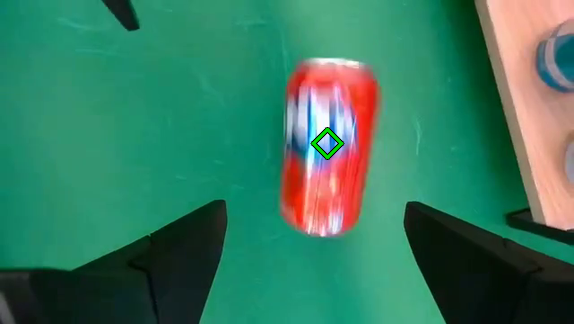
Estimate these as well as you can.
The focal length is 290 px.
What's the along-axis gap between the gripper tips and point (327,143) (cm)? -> Around 6.2 cm
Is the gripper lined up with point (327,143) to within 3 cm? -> Yes
